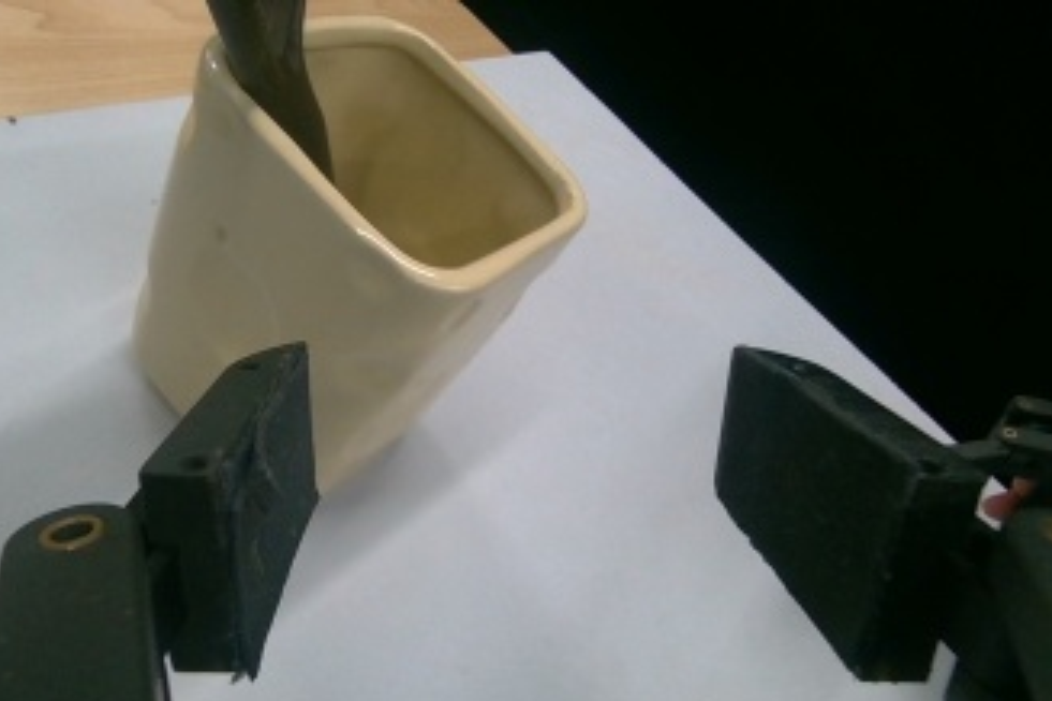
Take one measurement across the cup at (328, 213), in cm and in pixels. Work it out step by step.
Physical size: about 12.8 cm
Opposite edges: (170, 403), (455, 62)
Size in pixels = sqrt((455 - 170)^2 + (403 - 62)^2) = 444 px
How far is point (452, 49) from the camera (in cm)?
50.8
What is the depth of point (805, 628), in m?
0.300
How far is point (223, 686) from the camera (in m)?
0.182
